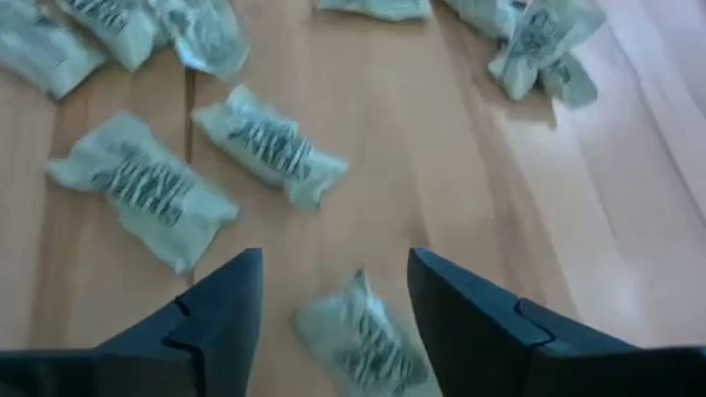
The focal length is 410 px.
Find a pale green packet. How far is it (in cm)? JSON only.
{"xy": [351, 333], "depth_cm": 12.6}
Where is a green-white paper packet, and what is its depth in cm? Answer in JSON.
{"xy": [175, 210], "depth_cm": 12.8}
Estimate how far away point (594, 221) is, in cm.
17.1
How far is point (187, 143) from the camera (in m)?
0.144
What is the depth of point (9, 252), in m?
0.119
